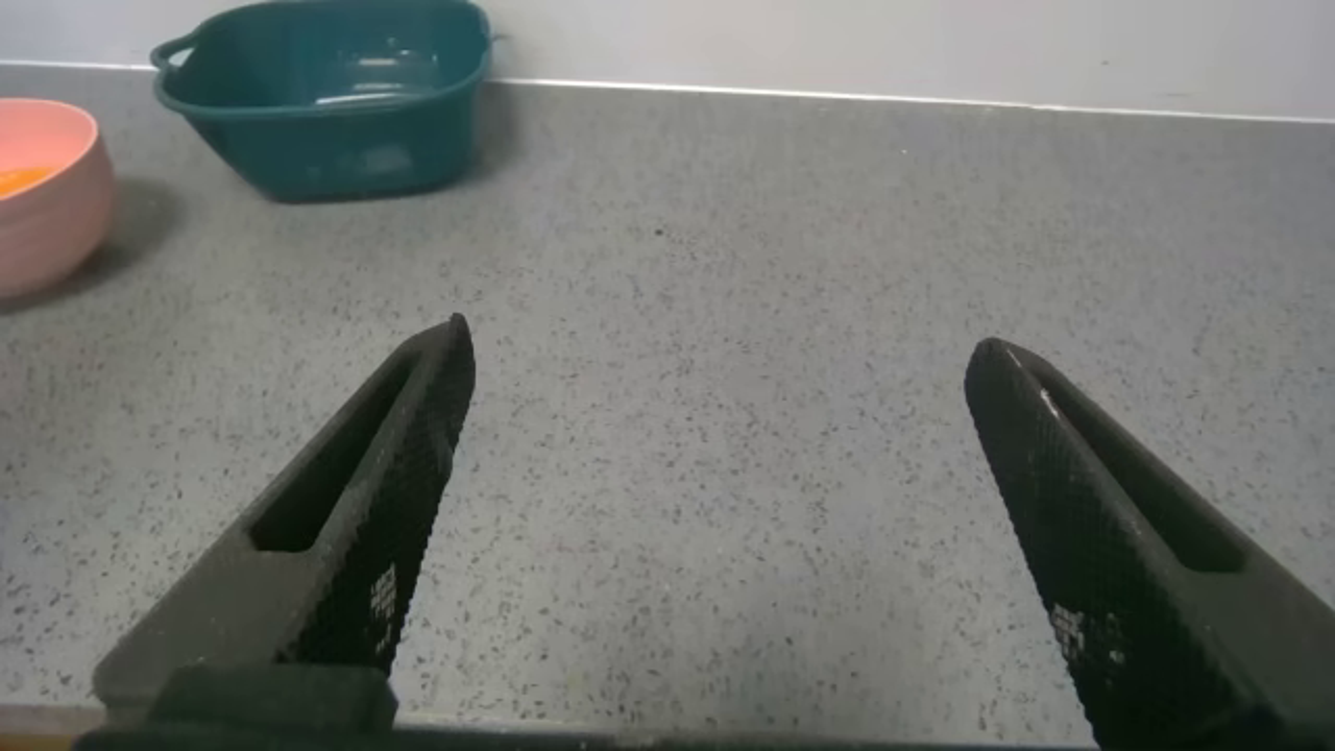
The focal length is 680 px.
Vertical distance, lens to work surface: 25.7cm
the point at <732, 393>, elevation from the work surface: 0.0cm
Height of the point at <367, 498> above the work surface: 19.1cm
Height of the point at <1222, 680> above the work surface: 19.5cm
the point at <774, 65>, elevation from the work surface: 2.8cm
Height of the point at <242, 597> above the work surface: 19.4cm
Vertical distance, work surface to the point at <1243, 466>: 0.0cm
